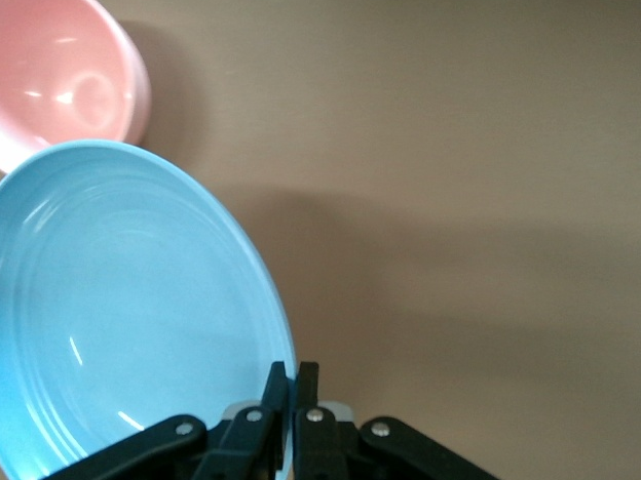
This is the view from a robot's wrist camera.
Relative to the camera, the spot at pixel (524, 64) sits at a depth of 10.6 inches.
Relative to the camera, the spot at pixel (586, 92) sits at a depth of 10.5 inches.
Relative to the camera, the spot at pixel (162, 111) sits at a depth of 12.4 inches.
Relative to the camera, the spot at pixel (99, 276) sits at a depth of 7.1 inches.
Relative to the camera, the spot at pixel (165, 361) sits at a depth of 7.0 inches.
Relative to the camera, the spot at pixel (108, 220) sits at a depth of 6.9 inches.
